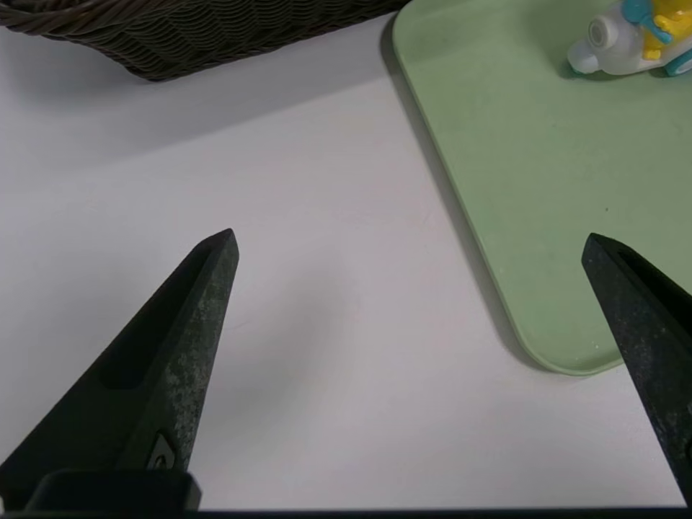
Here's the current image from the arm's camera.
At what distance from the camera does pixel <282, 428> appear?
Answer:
26.1 cm
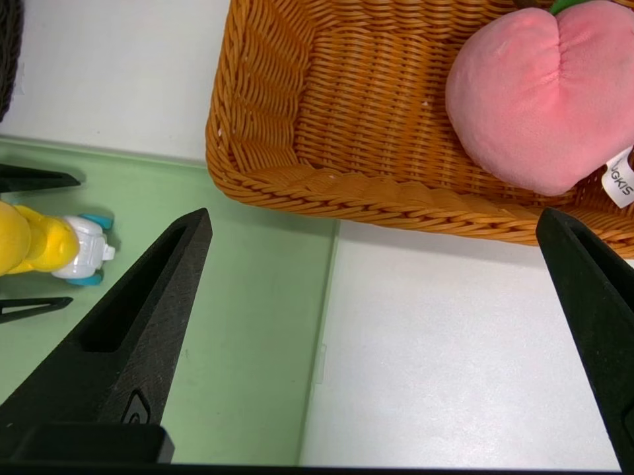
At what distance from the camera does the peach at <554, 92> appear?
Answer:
23.5 cm
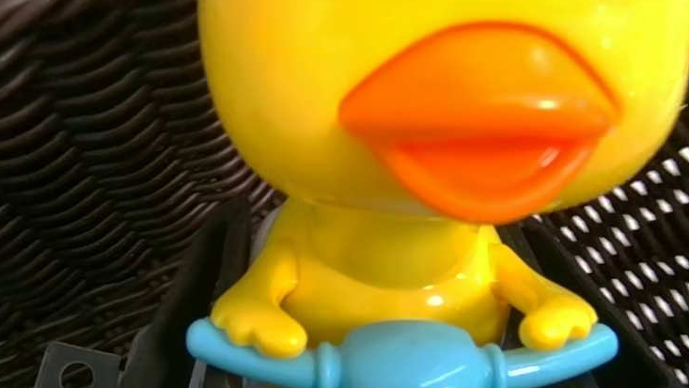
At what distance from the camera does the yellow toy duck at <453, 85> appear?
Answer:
6.3 cm
